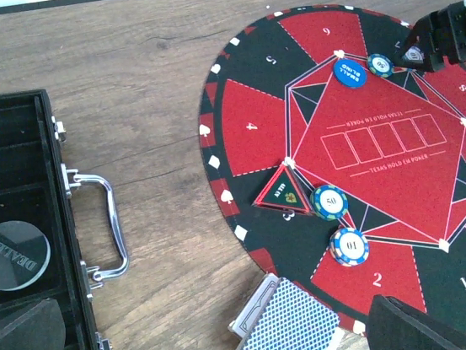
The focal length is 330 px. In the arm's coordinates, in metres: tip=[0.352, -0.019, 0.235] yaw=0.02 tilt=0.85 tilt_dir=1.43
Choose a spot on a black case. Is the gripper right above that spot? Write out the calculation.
Black case: pixel (2, 169)
Going straight down, the gripper lands at: (173, 332)
Offset right in the picture ≈ -0.168 m
Offset up in the picture ≈ 0.144 m
Picture right, in the arm's axes = (cos(yaw), sin(yaw)) = (cos(0.02), sin(0.02)) = (1.000, 0.020)
Picture up, in the arm's axes = (-sin(yaw), cos(yaw)) = (-0.020, 1.000)
Move = offset right × picture right + offset up × picture up = -0.168 × (1.000, 0.020) + 0.144 × (-0.020, 1.000) = (-0.171, 0.141) m
Goal = tip + move = (0.352, -0.019) + (-0.171, 0.141) = (0.181, 0.122) m
Length of the move = √((-0.171)² + 0.141²) = 0.222 m
Lined up (within 0.02 m)? 0.222 ≥ 0.02, so no
